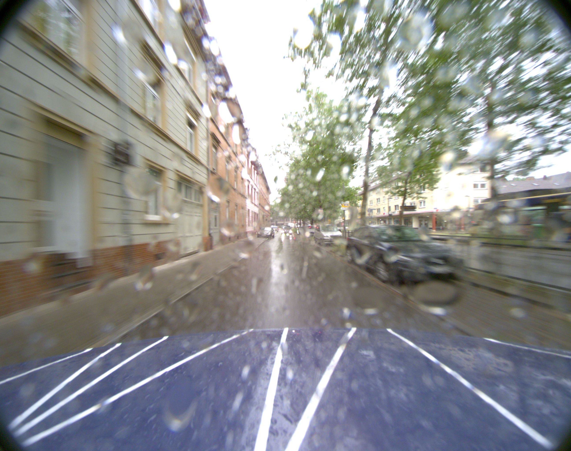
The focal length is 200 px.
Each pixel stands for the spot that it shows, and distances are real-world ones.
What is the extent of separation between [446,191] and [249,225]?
3357 cm

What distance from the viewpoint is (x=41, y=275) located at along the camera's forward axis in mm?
3617

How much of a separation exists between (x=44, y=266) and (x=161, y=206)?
3.81m

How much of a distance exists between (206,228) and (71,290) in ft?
23.5

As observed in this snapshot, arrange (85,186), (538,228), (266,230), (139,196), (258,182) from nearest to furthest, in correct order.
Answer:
(85,186), (139,196), (538,228), (266,230), (258,182)

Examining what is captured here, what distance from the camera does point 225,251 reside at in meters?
12.5

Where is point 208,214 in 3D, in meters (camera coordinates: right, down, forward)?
(-4.51, -0.76, 11.64)

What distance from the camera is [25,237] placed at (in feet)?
11.2

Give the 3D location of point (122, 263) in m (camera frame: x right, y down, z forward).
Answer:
(-4.37, 0.94, 5.34)

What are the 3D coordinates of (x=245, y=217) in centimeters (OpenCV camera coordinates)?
(-468, -122, 2269)

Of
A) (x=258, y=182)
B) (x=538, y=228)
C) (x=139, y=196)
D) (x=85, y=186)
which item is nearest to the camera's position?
(x=85, y=186)

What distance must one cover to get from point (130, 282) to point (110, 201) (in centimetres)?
220

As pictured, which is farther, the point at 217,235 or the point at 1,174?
the point at 217,235

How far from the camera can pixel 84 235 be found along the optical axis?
178 inches

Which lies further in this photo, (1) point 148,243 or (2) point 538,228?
(2) point 538,228

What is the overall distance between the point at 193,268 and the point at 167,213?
2.30 metres

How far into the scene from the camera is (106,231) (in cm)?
496

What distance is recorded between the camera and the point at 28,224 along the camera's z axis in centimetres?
346

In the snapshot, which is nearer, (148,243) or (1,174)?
(1,174)

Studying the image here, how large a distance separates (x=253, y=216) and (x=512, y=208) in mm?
25193

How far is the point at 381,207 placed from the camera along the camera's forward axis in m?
52.7

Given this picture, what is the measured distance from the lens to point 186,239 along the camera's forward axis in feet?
30.8

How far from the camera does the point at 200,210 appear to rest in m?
11.1
